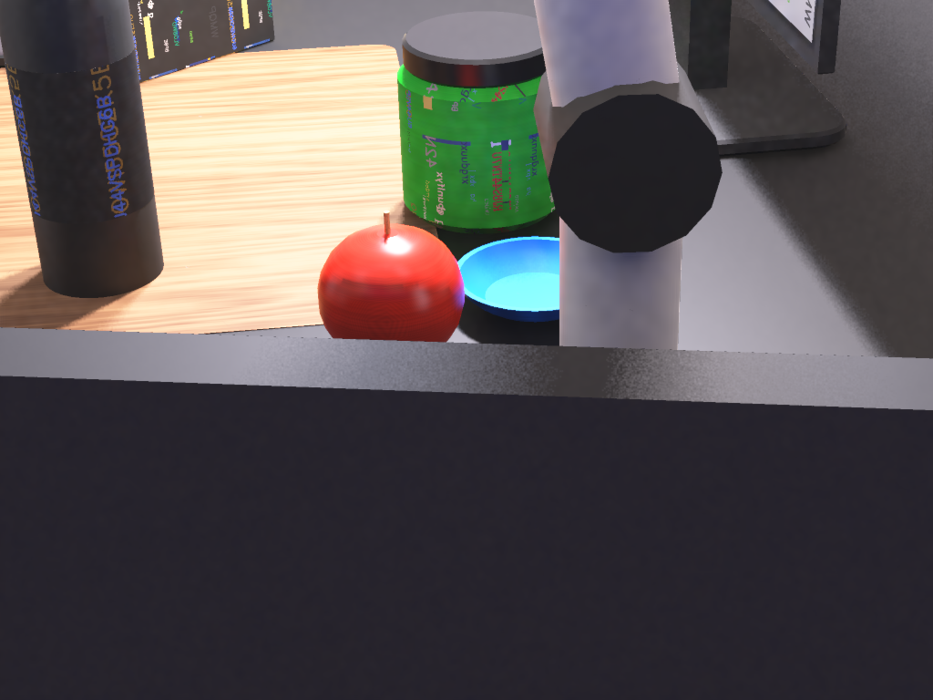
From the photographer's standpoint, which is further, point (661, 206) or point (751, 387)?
point (661, 206)

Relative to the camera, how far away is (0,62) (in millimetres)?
1079

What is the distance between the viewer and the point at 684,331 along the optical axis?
2.427ft

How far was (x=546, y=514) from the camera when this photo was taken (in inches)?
12.99

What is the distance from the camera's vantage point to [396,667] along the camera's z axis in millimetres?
355

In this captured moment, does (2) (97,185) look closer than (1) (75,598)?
No

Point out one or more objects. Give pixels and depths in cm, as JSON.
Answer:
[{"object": "jar", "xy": [473, 122], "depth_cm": 79.8}]

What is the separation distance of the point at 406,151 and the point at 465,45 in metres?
0.064

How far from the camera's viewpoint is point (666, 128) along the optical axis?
54.3cm

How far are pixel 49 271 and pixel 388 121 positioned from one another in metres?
0.265

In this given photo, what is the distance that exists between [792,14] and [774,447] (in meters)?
0.471

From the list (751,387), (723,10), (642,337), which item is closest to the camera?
(751,387)

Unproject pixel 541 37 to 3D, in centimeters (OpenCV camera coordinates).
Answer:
(2.6, -10.8, 55.5)

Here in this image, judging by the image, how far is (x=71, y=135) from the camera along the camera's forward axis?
74.2 centimetres

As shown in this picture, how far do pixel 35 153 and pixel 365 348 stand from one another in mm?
464

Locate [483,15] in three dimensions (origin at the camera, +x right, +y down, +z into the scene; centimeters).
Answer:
(0.9, -17.6, 84.6)

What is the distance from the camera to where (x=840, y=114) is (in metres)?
0.940

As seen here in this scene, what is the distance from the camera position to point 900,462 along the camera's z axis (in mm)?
314
